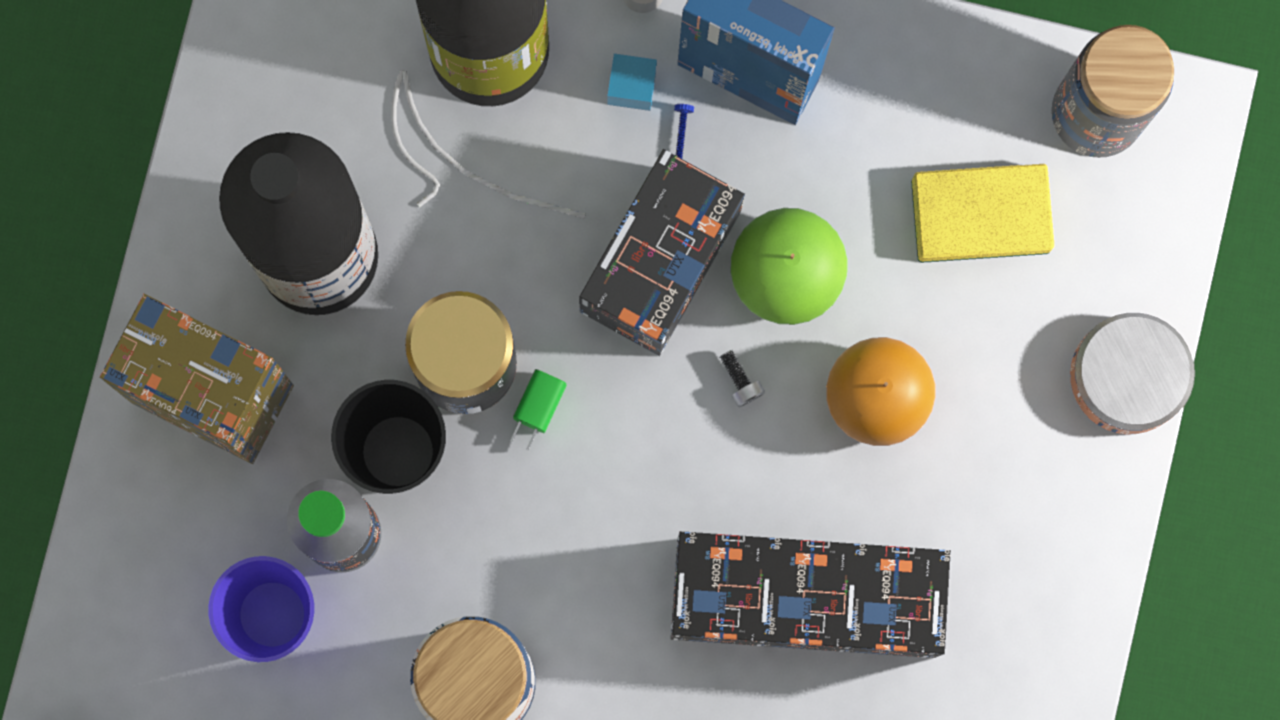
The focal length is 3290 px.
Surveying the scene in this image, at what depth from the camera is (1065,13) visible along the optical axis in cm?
314.1

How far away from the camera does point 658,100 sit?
2394 mm

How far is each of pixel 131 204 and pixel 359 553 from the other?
3.082ft

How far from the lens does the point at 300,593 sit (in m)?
2.319

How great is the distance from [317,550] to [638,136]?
1.324ft

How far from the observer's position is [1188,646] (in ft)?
10.056

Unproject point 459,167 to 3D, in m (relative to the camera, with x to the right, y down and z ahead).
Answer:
(-0.131, -0.140, 2.382)

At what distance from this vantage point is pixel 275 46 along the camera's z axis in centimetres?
239.6

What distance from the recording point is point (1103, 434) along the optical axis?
2366 millimetres

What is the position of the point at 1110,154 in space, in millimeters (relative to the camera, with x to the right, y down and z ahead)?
(340, -149, 2377)

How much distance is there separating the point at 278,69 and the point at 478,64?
20.9 centimetres

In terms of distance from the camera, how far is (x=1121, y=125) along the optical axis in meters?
2.269

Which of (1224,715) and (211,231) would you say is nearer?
(211,231)

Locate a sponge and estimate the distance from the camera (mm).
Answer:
(982, 213), 2360 mm

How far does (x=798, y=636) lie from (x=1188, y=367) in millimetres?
343

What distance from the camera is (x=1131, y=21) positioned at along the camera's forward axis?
314.1 centimetres

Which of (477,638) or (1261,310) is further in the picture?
(1261,310)

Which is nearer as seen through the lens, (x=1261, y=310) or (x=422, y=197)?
(x=422, y=197)

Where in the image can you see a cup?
(388, 436)
